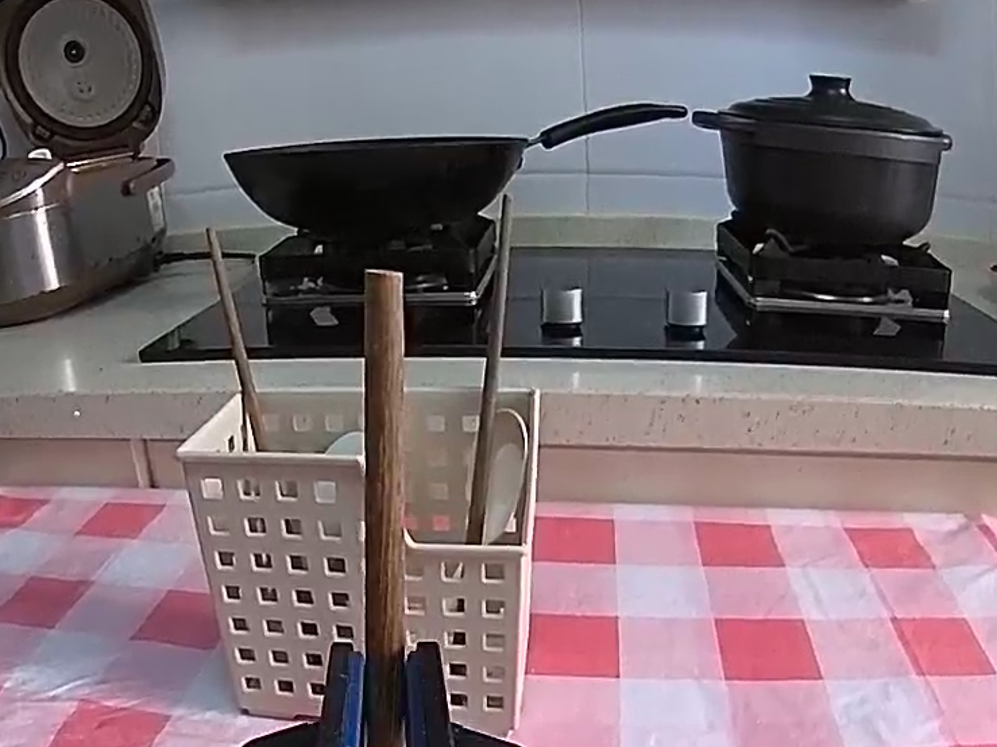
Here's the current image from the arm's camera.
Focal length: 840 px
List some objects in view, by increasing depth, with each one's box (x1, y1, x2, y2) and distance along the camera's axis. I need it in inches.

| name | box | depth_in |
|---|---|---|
| white plastic basket | [178, 390, 540, 734] | 13.9 |
| black cooking pot | [692, 76, 952, 247] | 24.6 |
| black wok | [225, 104, 688, 244] | 28.5 |

